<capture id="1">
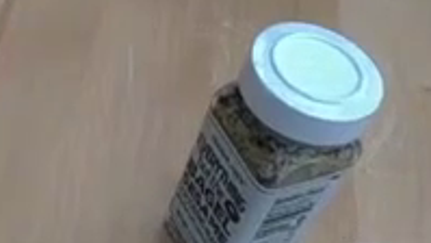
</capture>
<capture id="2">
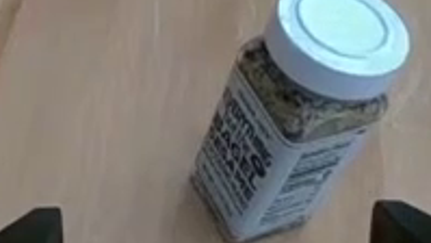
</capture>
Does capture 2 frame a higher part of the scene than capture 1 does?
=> no
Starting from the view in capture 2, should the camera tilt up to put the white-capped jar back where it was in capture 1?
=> yes
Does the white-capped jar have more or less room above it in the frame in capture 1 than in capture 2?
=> more
